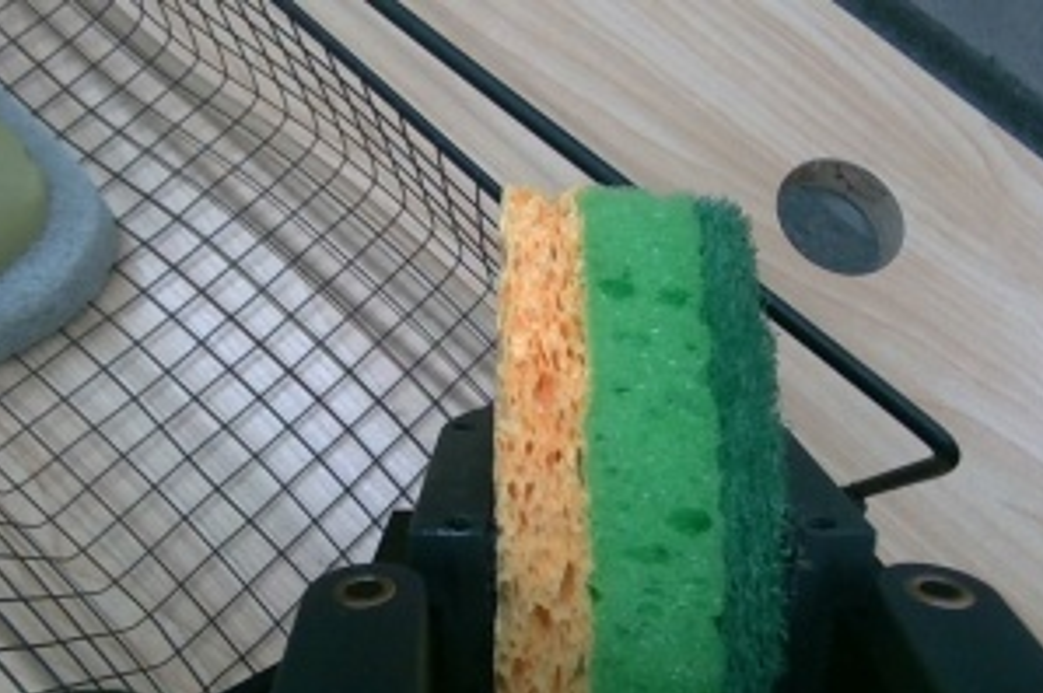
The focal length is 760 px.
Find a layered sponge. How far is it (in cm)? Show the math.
Location: (642, 502)
Edges: (498, 511), (781, 515)
Size in the image = √((781 - 498)² + (515 - 511)²) = 283 px
Physical size ≈ 2.7 cm
Depth = focal length · physical size / size in the image = 760 · 2.7 / 283 = 7.3 cm
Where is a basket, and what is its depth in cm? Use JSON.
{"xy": [85, 505], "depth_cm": 21.5}
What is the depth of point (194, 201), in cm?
24.7
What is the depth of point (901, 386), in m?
0.260
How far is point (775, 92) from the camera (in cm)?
29.0
